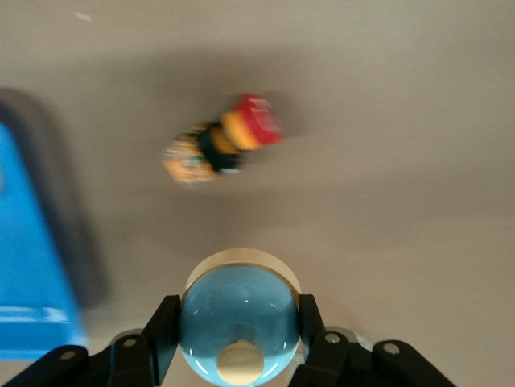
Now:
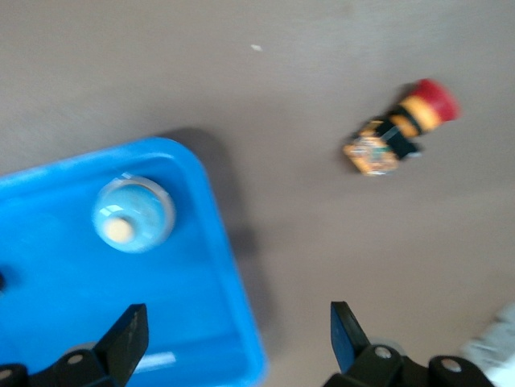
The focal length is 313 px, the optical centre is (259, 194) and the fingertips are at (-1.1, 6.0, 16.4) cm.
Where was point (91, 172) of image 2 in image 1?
out of view
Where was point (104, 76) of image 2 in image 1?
out of view
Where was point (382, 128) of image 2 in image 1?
[200, 137]
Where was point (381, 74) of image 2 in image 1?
[214, 78]
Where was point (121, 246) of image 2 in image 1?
out of view
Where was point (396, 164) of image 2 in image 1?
[212, 176]
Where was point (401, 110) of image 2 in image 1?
[219, 123]
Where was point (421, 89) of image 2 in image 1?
[243, 106]
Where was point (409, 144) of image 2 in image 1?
[224, 159]
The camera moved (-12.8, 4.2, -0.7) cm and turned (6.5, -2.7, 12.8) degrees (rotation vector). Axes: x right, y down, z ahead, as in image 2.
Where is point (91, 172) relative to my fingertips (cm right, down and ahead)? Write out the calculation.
Match in image 1: out of view, so can't triangulate
Depth ≈ 24.4 cm
Right of the camera ≈ -13.3 cm
Down from the camera ≈ -1.8 cm
From the fingertips = (right, down, depth) − fingertips = (-13.3, -1.8, 24.4) − (-1.1, 6.0, 16.4) = (-12.2, -7.8, 8.0) cm
Between the fingers? no
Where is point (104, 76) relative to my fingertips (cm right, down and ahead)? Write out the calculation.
Match in image 1: out of view, so can't triangulate
Depth ≈ 24.3 cm
Right of the camera ≈ -12.2 cm
Down from the camera ≈ -9.3 cm
From the fingertips = (right, down, depth) − fingertips = (-12.2, -9.3, 24.3) − (-1.1, 6.0, 16.4) = (-11.1, -15.3, 7.9) cm
Between the fingers? no
